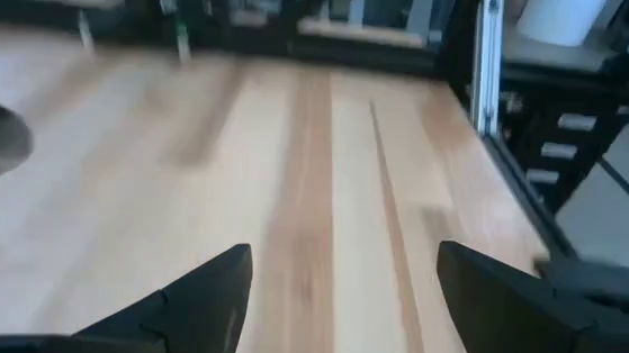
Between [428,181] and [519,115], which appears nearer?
[428,181]

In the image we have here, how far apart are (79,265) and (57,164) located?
0.110 meters

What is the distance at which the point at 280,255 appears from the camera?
8.89 inches

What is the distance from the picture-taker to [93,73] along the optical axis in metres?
0.404

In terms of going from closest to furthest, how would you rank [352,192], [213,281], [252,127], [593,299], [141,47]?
[213,281] < [593,299] < [352,192] < [252,127] < [141,47]

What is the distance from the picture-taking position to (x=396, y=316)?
200 mm

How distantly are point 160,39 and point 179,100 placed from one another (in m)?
0.119

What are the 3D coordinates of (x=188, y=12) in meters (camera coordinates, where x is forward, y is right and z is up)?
(0.438, -0.150, 0.195)

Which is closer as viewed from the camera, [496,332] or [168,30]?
[496,332]

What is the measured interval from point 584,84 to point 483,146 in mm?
264

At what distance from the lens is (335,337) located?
18.6cm

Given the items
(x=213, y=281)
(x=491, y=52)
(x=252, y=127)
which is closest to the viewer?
(x=213, y=281)

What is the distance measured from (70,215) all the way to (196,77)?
240 millimetres

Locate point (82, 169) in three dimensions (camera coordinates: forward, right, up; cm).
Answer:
(27.2, -17.4, 0.5)

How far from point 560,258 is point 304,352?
0.596 ft

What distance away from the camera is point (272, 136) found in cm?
34.0

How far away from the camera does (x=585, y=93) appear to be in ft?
1.654

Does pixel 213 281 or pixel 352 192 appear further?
pixel 352 192

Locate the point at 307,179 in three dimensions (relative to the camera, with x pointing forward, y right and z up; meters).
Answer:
(0.292, -0.005, -0.002)

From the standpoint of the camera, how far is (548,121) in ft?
1.713

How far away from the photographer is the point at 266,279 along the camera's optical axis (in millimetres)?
211

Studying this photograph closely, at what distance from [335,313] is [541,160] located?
0.506 metres

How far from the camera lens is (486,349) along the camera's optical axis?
0.265 ft
